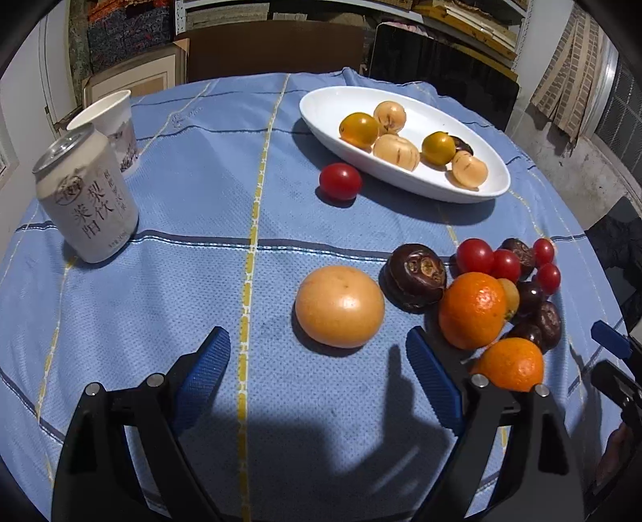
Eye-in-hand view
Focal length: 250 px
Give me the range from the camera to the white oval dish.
25.2cm.
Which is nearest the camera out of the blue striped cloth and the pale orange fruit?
The pale orange fruit, I think.
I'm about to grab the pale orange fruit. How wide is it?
About 4.4cm across.
